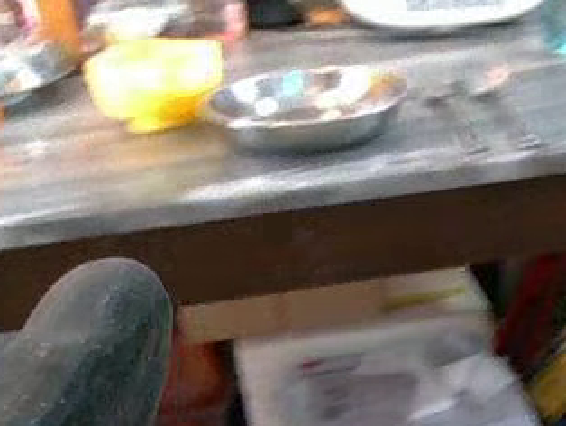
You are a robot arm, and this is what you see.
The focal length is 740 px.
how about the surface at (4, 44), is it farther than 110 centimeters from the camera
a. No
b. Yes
a.
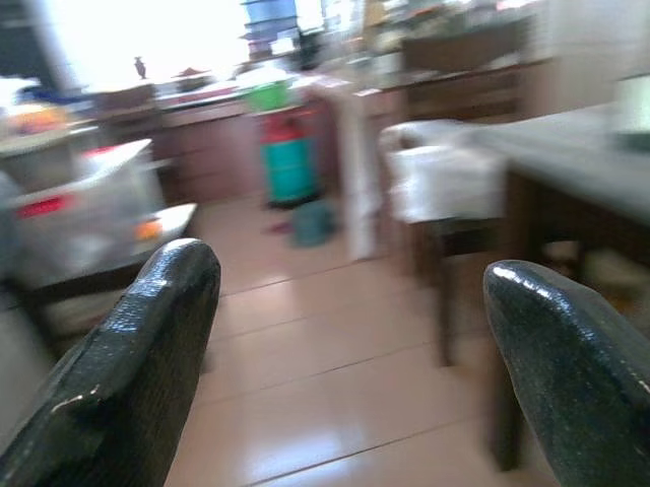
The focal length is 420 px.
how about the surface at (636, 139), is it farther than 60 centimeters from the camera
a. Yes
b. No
b.
